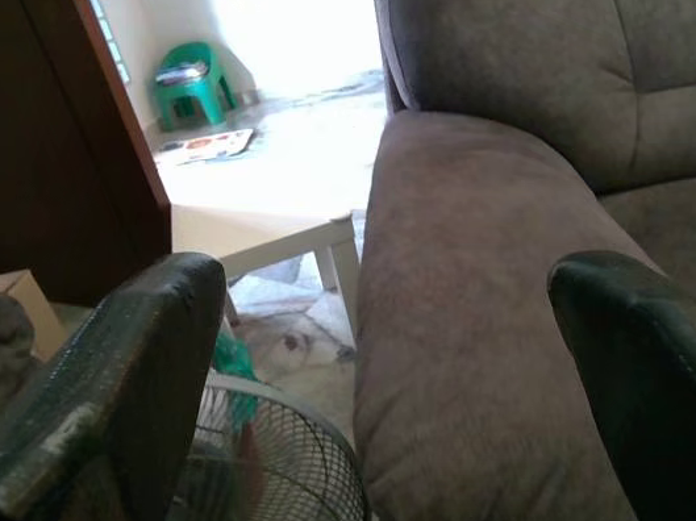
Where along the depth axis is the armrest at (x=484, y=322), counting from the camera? 33.6 cm
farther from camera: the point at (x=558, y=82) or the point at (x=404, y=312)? The point at (x=558, y=82)
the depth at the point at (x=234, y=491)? 47.7 cm
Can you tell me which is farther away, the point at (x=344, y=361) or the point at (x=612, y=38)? The point at (x=344, y=361)
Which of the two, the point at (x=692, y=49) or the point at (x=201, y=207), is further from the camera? The point at (x=201, y=207)
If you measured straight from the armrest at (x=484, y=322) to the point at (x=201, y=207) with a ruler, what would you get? 91.7 cm
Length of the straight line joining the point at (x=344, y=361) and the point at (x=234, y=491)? 69.6 cm
